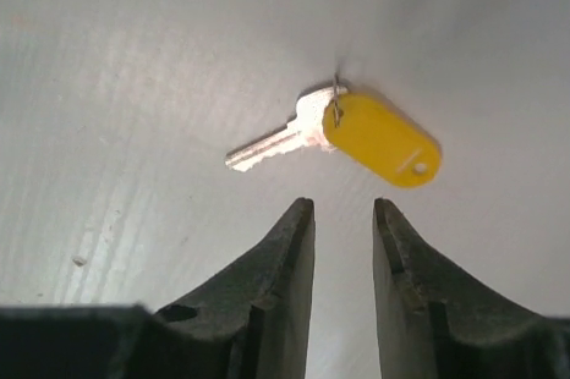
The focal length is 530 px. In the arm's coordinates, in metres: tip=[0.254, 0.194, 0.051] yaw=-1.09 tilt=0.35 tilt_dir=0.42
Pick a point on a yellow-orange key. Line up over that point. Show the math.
Yellow-orange key: pixel (374, 135)
Where the gripper would land: (339, 138)
Gap right in the image ≈ 0.012 m
Gap up in the image ≈ 0.002 m
Image right, in the arm's axes = (cos(yaw), sin(yaw)) = (cos(-1.09), sin(-1.09)) = (0.462, -0.887)
Image up, in the arm's axes = (-sin(yaw), cos(yaw)) = (0.887, 0.462)
Move = gap right * image right + gap up * image up = 0.012 * (0.462, -0.887) + 0.002 * (0.887, 0.462) = (0.007, -0.010) m
Goal = tip + move = (0.254, 0.194) + (0.007, -0.010) = (0.261, 0.184) m
Distance to move = sqrt(0.007^2 + (-0.010)^2) = 0.012 m
Lined up before the move (within 0.02 m)? 0.012 < 0.02, so yes
